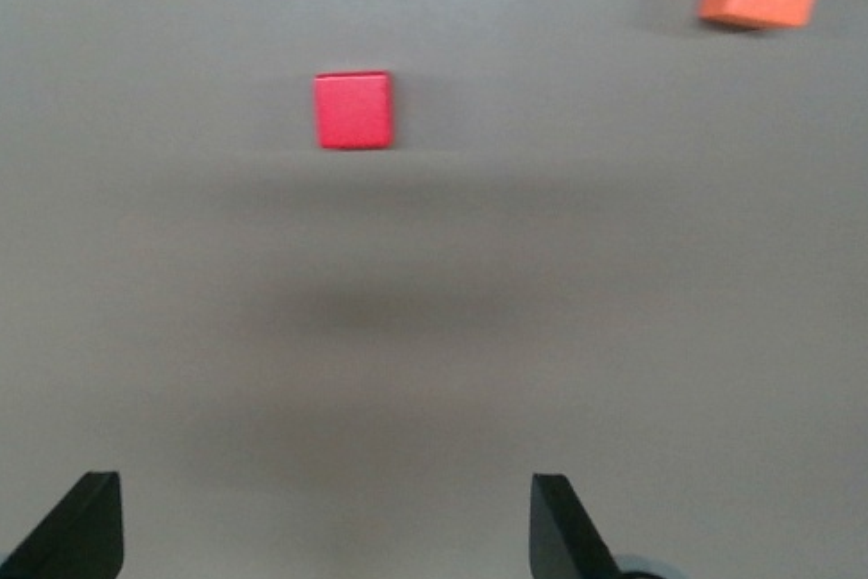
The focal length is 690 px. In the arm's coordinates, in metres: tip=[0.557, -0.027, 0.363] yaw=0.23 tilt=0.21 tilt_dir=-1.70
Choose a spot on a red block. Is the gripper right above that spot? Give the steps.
Red block: pixel (352, 111)
Spot straight below the gripper: (393, 173)
Error right in the image ≈ -0.025 m
Error up in the image ≈ 0.051 m
Image right, in the arm's axes = (cos(yaw), sin(yaw)) = (cos(0.23), sin(0.23)) = (0.974, 0.228)
Image up, in the arm's axes = (-sin(yaw), cos(yaw)) = (-0.228, 0.974)
Move = error right × image right + error up × image up = -0.025 × (0.974, 0.228) + 0.051 × (-0.228, 0.974) = (-0.036, 0.044) m
Target = tip + move = (0.557, -0.027) + (-0.036, 0.044) = (0.521, 0.017) m
Distance to move = √((-0.036)² + 0.044²) = 0.057 m
Lined up (within 0.02 m)? 0.057 ≥ 0.02, so no
